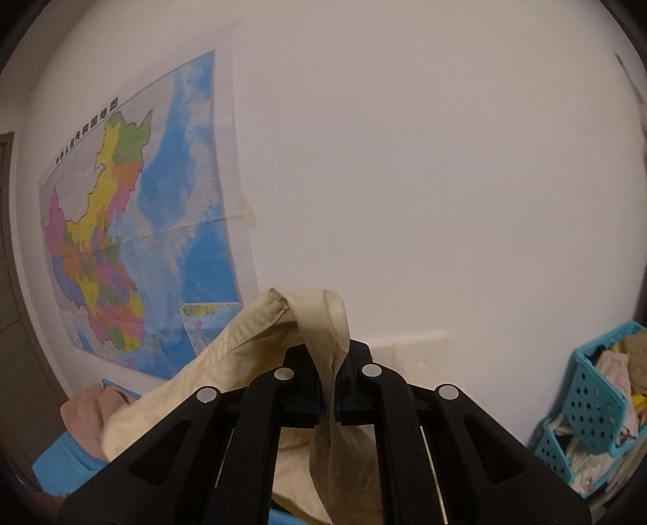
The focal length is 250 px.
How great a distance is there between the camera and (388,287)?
0.907 feet

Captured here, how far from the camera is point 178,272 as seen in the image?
34.1 cm

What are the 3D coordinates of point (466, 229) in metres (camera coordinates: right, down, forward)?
(0.146, -0.038, 0.230)

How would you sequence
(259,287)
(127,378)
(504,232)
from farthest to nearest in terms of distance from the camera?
(127,378) → (259,287) → (504,232)

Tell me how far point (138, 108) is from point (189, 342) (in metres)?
0.449

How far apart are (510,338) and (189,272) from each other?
19.04 inches

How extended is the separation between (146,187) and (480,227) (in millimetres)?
481

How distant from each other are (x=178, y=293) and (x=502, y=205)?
0.462 metres

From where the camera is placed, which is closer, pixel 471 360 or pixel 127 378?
pixel 471 360

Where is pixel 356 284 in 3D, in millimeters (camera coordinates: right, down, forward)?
(34, 20, 281)

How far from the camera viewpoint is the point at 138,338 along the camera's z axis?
438 mm

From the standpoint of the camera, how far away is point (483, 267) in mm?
244

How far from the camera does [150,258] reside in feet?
1.146

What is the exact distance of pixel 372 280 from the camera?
10.84 inches

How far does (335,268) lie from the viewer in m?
0.278

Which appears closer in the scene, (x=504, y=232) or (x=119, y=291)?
(x=504, y=232)

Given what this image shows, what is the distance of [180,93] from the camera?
26.8 centimetres

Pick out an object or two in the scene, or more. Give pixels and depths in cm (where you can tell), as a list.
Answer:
- cloth [194, 388]
- map [134, 225]: 34.7 cm
- pink garment [87, 412]
